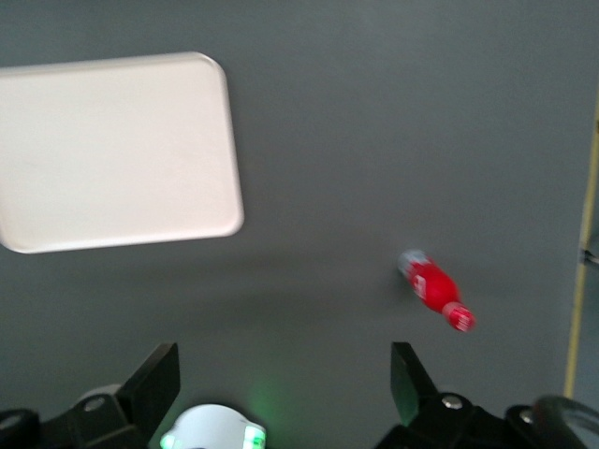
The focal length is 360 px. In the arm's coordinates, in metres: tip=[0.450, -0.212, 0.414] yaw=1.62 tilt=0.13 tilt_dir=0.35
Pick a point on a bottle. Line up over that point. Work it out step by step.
Bottle: at (429, 281)
Going straight down, the gripper lands at: (287, 192)
Offset right in the picture ≈ 0.191 m
Offset up in the picture ≈ -0.112 m
Picture right, in the arm's axes = (cos(yaw), sin(yaw)) = (cos(1.62), sin(1.62)) = (-0.049, 0.999)
Picture up, in the arm's axes = (-sin(yaw), cos(yaw)) = (-0.999, -0.049)
Move = offset right · picture right + offset up · picture up = 0.191 · (-0.049, 0.999) + (-0.112) · (-0.999, -0.049) = (0.103, 0.196) m
Goal = tip + move = (0.450, -0.212) + (0.103, 0.196) = (0.553, -0.016) m
Length of the move = √(0.103² + 0.196²) = 0.221 m
Lined up before the move (within 0.02 m)? 0.221 ≥ 0.02, so no
